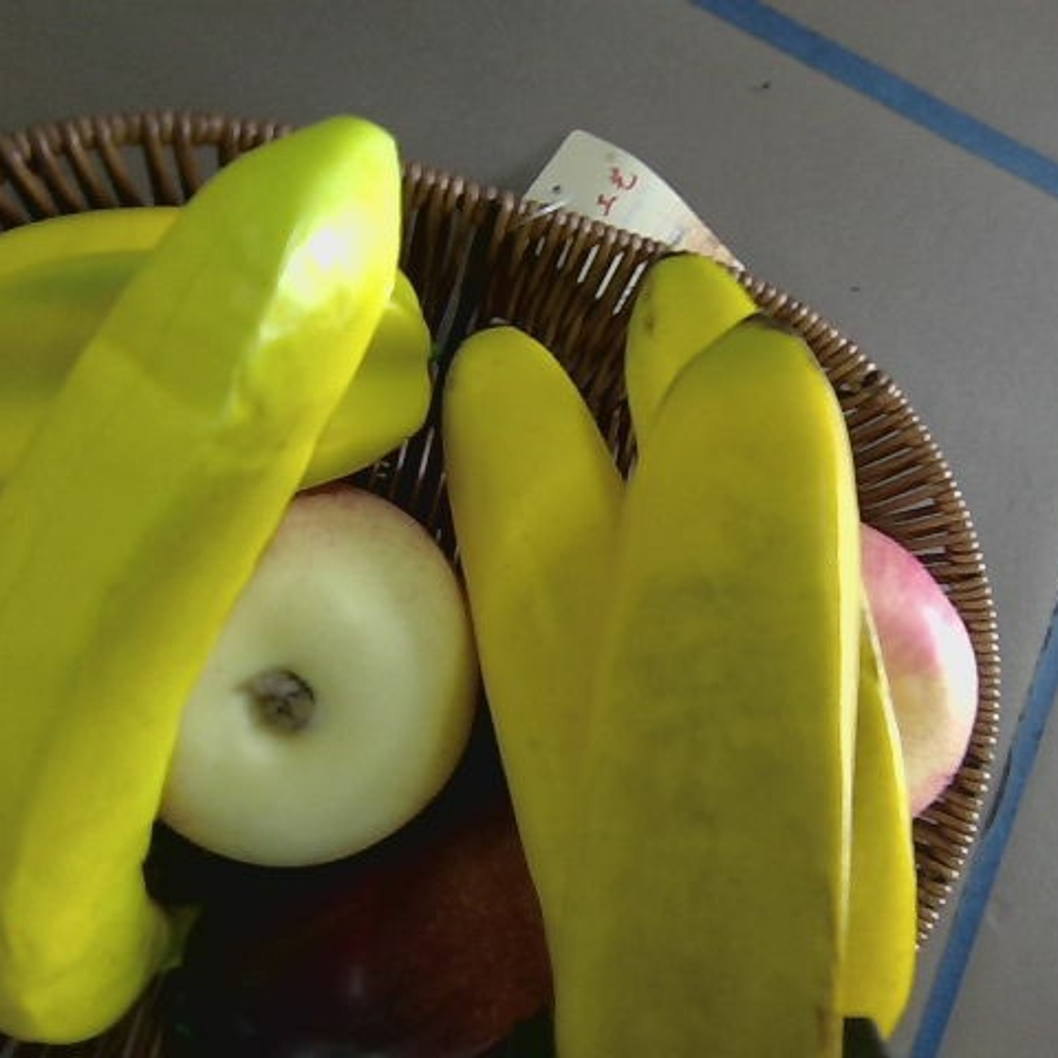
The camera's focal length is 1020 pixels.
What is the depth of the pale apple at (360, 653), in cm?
20.3
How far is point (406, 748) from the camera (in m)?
0.199
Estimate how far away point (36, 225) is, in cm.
20.8
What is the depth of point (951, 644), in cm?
23.2
